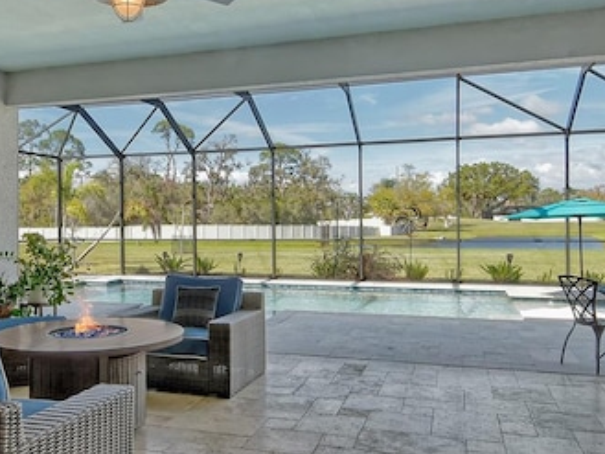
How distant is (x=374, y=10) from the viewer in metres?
5.24

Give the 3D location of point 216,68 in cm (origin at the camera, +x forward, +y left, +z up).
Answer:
(622, 82, 149)

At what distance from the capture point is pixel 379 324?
8.14 m

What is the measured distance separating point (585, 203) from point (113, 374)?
5.96 meters

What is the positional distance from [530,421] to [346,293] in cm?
658

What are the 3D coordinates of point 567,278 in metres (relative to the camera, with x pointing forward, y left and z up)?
(6.48, -2.33, -0.46)

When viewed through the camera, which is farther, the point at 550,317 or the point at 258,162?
the point at 258,162

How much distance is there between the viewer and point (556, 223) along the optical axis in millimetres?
11607

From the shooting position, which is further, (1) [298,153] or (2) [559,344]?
(1) [298,153]

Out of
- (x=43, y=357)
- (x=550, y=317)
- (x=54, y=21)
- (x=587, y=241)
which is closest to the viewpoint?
(x=43, y=357)

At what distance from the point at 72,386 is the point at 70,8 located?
2780 millimetres

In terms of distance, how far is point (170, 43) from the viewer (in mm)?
5888

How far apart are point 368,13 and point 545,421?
10.3 ft

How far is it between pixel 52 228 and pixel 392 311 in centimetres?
549

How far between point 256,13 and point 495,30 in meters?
1.95

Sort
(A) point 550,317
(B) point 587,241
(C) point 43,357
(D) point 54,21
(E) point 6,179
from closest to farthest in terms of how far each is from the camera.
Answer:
(C) point 43,357
(D) point 54,21
(E) point 6,179
(A) point 550,317
(B) point 587,241

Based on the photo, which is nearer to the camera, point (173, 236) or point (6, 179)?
point (6, 179)

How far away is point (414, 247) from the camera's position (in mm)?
11476

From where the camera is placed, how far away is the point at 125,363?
153 inches

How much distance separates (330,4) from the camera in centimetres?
505

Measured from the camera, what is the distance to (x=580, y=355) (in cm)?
652

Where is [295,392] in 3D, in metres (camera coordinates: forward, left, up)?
(4.95, 0.07, -1.20)

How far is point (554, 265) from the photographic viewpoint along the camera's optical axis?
38.5ft
